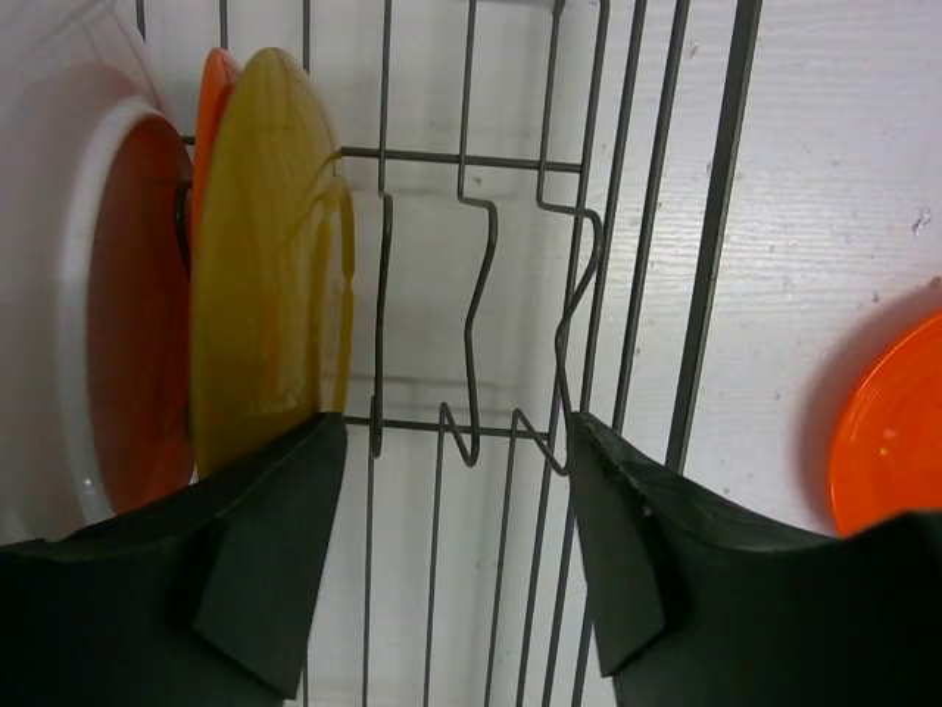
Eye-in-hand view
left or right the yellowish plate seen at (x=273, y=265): left
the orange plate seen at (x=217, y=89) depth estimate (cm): 12.6
